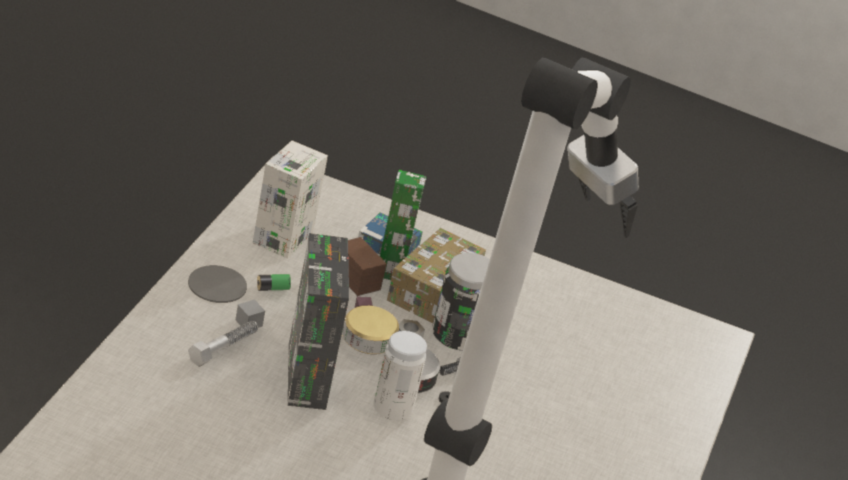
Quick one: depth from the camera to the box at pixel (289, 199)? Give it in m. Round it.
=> 2.9
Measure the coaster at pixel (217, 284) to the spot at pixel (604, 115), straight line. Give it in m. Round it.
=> 0.7
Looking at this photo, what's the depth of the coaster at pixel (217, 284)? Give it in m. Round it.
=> 2.9
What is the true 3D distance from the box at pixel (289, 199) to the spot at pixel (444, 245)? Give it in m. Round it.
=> 0.3
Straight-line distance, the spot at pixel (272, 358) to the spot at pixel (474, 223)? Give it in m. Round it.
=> 1.9
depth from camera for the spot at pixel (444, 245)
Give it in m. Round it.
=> 3.0
